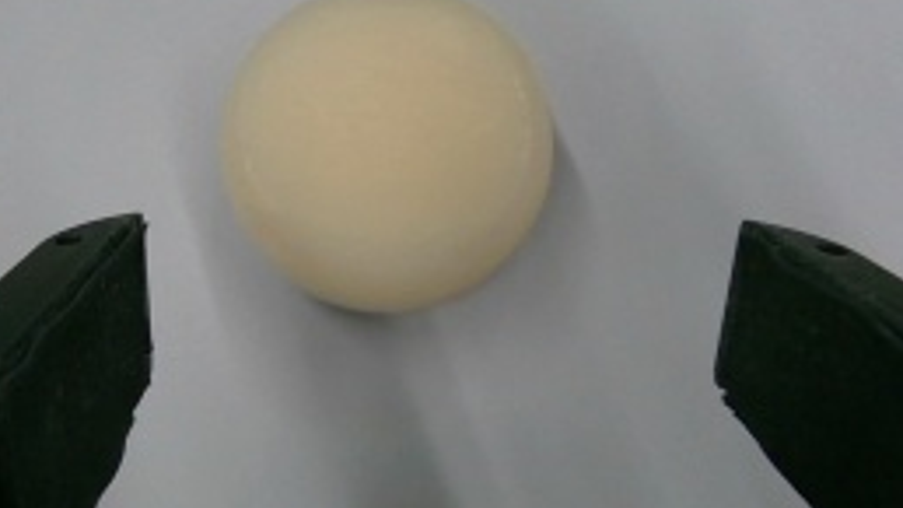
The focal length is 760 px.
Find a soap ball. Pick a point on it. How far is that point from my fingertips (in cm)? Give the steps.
Where the fingertips would meet: at (419, 243), depth ≈ 11.2 cm
Soap ball: at (390, 113), depth ≈ 14.2 cm
Forward = object depth - fingertip depth = 14.2 - 11.2 = 3.0 cm
Right of the fingertips ≈ -0.3 cm
Down from the fingertips ≈ -2.2 cm
Distance = √(forward² + right² + down²) = √(3.0² + (-0.3)² + (-2.2)²) = 3.7 cm
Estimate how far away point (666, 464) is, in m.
0.160
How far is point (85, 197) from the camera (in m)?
0.177
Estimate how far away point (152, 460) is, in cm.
16.1
